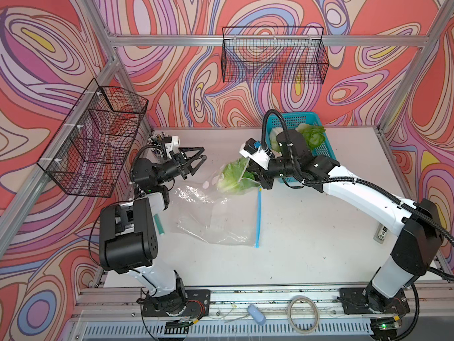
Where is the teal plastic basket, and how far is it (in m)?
(325, 149), 1.031 m
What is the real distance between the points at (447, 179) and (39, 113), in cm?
125.9
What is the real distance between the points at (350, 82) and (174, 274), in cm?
99.1
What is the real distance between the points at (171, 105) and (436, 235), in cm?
108.9
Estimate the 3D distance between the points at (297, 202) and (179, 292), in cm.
51.4
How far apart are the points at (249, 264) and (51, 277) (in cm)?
56.1
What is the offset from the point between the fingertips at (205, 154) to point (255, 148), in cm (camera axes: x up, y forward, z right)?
2.0, -16.7, 16.6
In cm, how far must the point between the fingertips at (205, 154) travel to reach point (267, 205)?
32.4
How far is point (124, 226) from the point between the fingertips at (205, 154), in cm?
34.2
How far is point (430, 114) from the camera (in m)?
0.911
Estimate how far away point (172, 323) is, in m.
0.720
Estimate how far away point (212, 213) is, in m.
0.926
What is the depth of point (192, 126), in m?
1.251
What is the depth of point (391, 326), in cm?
70.9
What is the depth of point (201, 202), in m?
0.954
